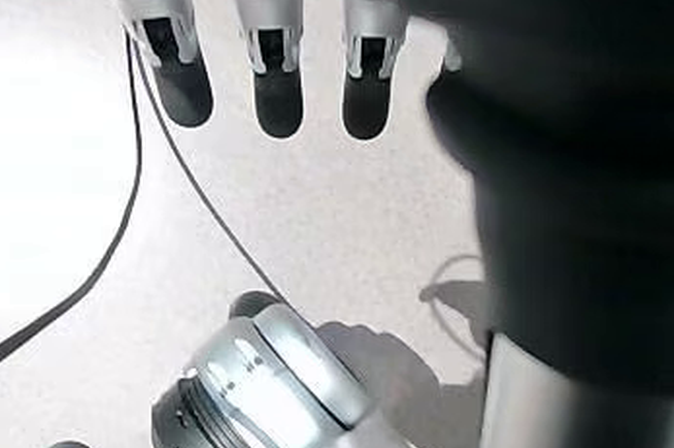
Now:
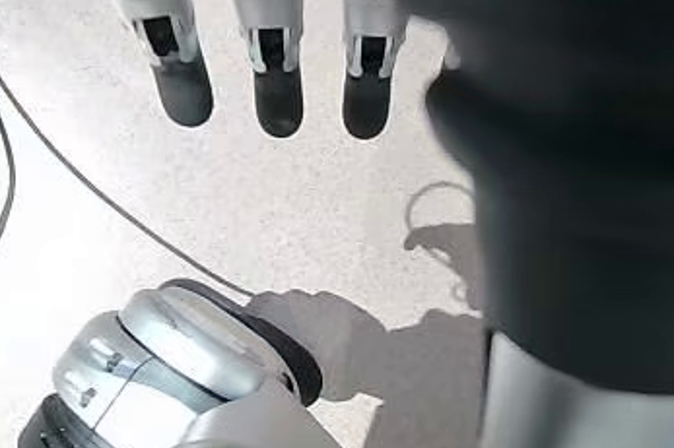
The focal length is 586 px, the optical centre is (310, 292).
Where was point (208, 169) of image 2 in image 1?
[306, 197]
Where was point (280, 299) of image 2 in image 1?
[346, 331]
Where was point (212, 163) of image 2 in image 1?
[312, 192]
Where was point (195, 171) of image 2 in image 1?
[294, 197]
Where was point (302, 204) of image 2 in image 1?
[385, 246]
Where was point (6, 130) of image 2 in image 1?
[137, 128]
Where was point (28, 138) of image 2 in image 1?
[154, 139]
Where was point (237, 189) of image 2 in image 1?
[329, 220]
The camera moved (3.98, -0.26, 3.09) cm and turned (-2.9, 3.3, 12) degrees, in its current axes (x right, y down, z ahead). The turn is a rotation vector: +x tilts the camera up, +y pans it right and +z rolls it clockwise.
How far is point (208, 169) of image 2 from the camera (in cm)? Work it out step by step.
Same point in image 1: (306, 197)
Lens distortion: small
Corrected for the turn = (306, 197) rotated by (2.9, -3.3, -12) degrees = (249, 173)
Parallax in x = 249 − 208 = 41 px
Pixels from centre = 249 − 310 = -61 px
Depth = (focal length × move right − pixels from centre × move ahead) ÷ parallax = (586 × 3.98 − (-61) × 3.09) ÷ 41 = (2332.28 − (-188.49)) ÷ 41 = 2520.77 ÷ 41 = 61.5 cm
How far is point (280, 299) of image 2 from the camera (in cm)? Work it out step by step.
Same point in image 1: (346, 331)
Lens distortion: small
Corrected for the turn = (346, 331) rotated by (2.9, -3.3, -12) degrees = (317, 297)
Parallax in x = 317 − 280 = 37 px
Pixels from centre = 317 − 310 = 7 px
Depth = (focal length × move right − pixels from centre × move ahead) ÷ parallax = (586 × 3.98 − 7 × 3.09) ÷ 37 = (2332.28 − 21.63) ÷ 37 = 2310.65 ÷ 37 = 62.5 cm
